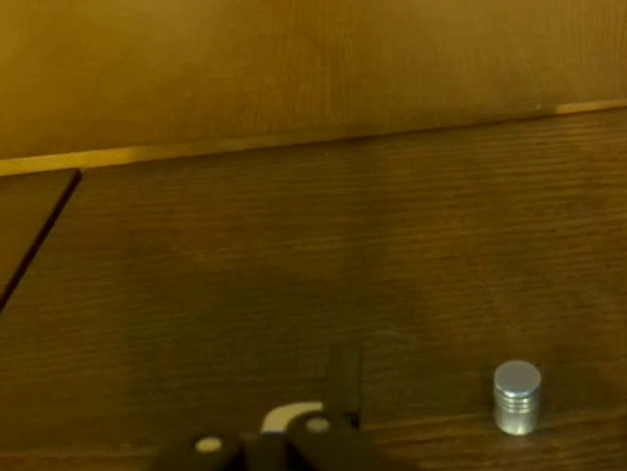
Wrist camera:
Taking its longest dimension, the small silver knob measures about 2.0 centimetres.
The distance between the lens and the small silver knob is 17.3 centimetres.
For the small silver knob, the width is 1.2 centimetres.
